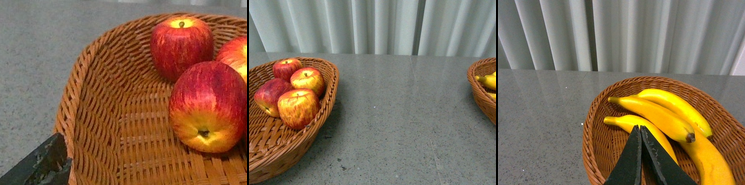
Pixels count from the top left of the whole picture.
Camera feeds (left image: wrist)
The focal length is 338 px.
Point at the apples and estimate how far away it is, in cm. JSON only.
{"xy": [209, 105], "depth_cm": 25.7}
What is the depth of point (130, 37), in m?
0.391
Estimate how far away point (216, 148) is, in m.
0.276
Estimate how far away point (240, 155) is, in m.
0.286
